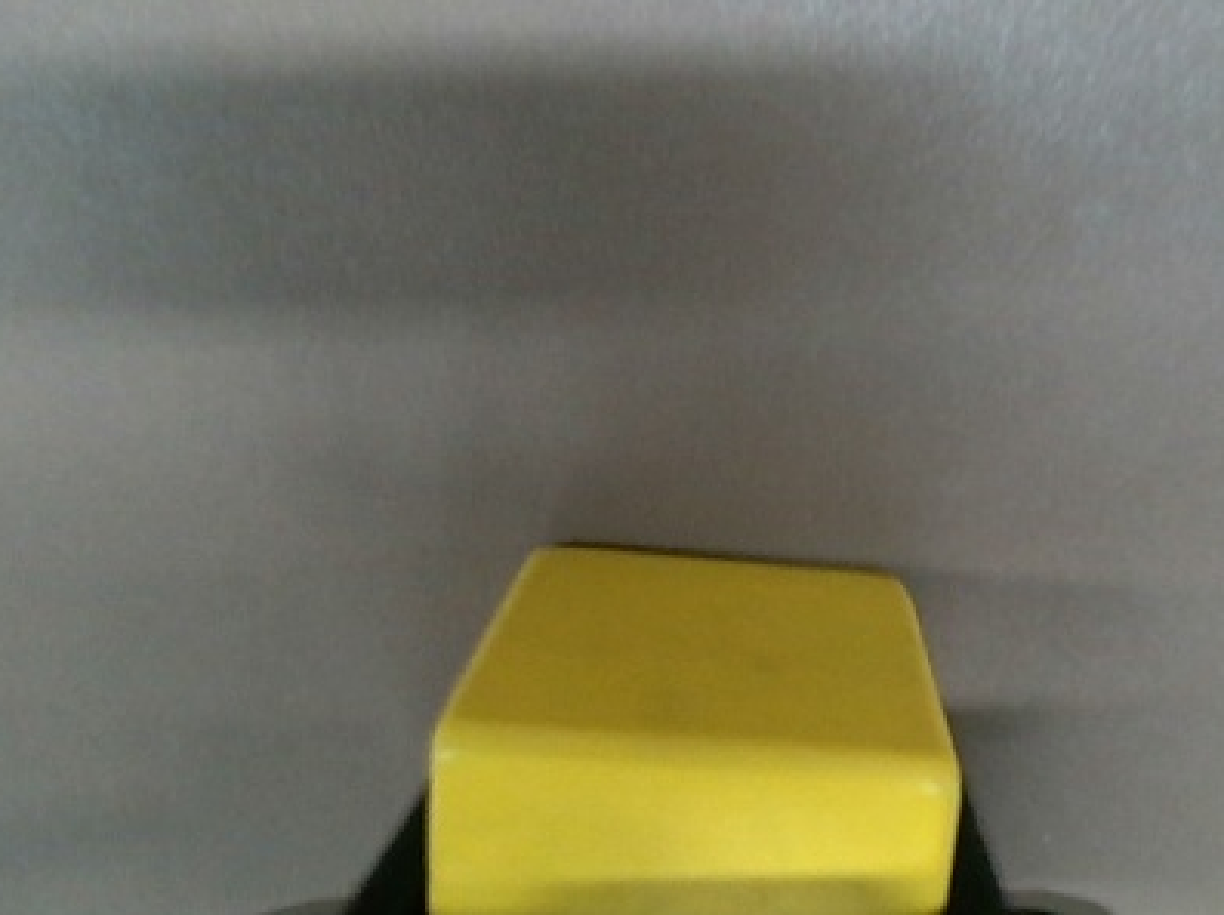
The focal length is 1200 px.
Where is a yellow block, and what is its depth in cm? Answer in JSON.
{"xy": [695, 774], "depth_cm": 11.2}
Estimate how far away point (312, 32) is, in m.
0.141
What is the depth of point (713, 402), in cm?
15.2
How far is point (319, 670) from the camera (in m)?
0.161
